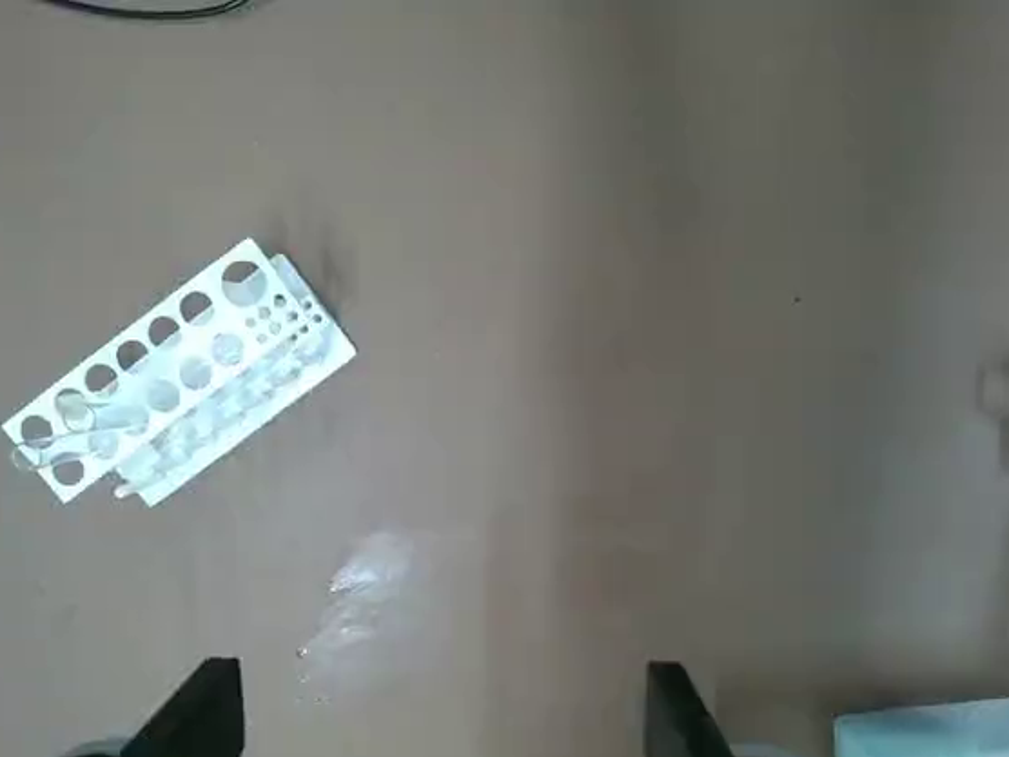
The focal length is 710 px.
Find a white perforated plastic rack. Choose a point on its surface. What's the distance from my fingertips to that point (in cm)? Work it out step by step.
Where the fingertips would meet: at (448, 674), depth ≈ 15.6 cm
White perforated plastic rack: at (242, 340), depth ≈ 48.1 cm
Ahead = object depth - fingertip depth = 48.1 - 15.6 = 32.5 cm
Right of the fingertips ≈ -15.9 cm
Down from the fingertips ≈ -12.3 cm
Distance = √(ahead² + right² + down²) = √(32.5² + (-15.9)² + (-12.3)²) = 38.2 cm
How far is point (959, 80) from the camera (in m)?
0.552
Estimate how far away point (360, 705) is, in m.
0.628
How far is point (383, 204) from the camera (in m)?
0.561
